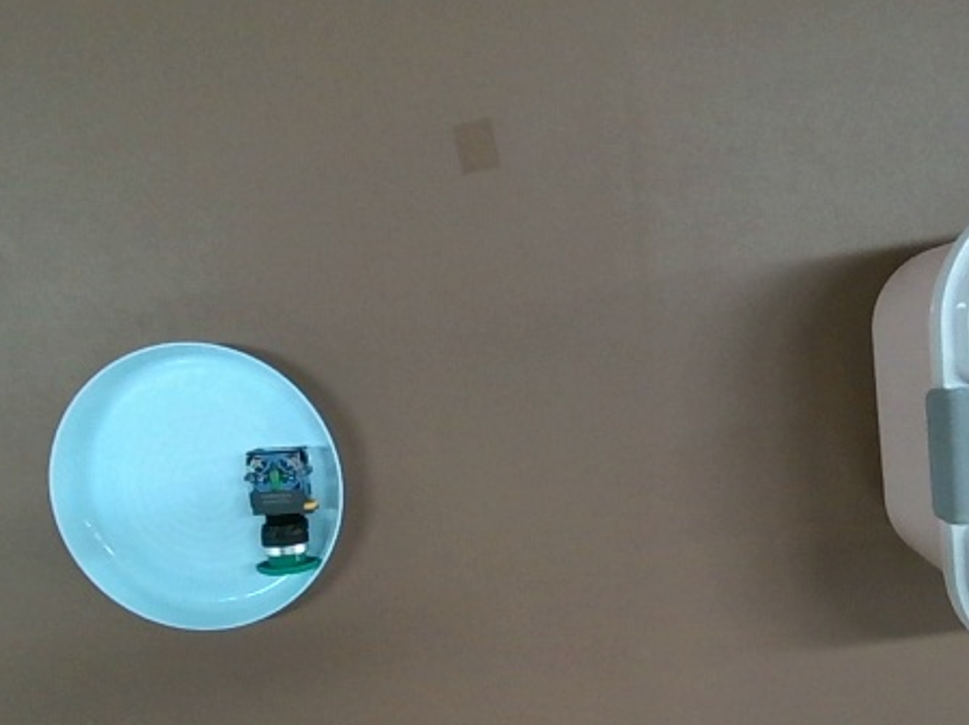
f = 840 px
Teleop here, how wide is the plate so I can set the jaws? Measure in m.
0.18m
